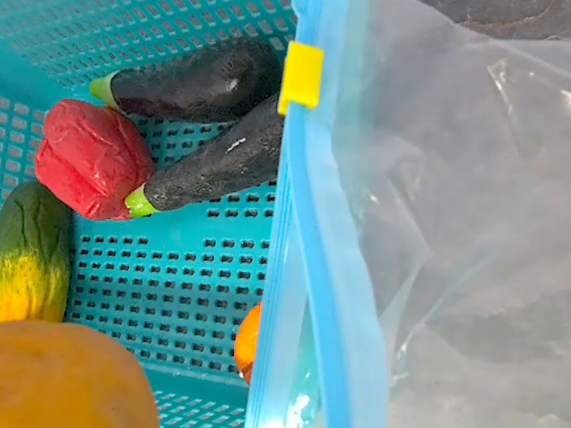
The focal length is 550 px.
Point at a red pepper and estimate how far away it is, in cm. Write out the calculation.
Location: (92, 161)
Edge pixels: (44, 133), (140, 185)
Size in pixels = √((140 - 44)² + (185 - 133)²) = 109 px
Real size ≈ 7.0 cm
Distance = focal length × real size / size in pixels = 550 × 7.0 / 109 = 35.3 cm
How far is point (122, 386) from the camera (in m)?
0.120
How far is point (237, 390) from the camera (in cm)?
32.8
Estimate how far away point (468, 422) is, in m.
0.265
